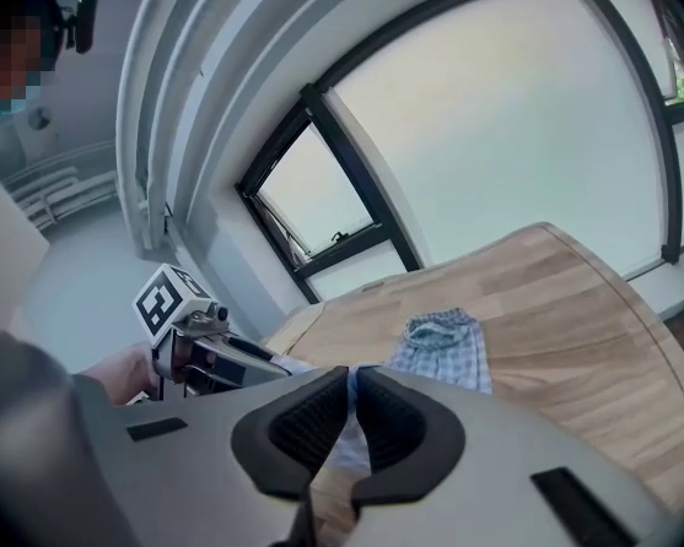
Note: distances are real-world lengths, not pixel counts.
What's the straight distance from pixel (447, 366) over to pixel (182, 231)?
Roughly 230.0 cm
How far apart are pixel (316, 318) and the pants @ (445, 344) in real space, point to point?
Roughly 63.4 cm
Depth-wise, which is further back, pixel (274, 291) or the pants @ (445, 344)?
Pixel (274, 291)
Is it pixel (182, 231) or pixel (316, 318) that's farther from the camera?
Pixel (182, 231)
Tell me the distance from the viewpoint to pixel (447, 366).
Roughly 25.4 cm
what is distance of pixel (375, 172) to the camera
Roughly 90.6 cm
